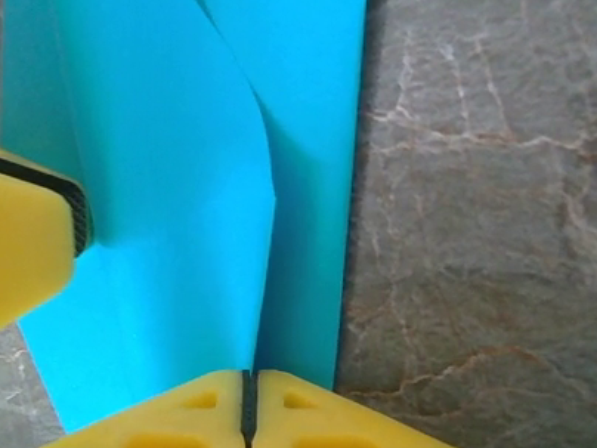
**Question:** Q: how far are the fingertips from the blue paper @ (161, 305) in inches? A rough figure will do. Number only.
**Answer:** 1

